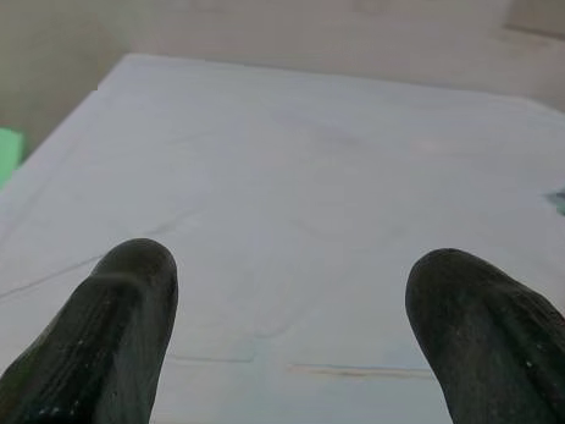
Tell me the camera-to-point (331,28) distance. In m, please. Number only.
0.881
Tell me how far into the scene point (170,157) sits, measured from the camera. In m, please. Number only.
0.418
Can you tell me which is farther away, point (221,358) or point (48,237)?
point (48,237)
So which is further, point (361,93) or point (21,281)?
point (361,93)
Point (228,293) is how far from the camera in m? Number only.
0.256
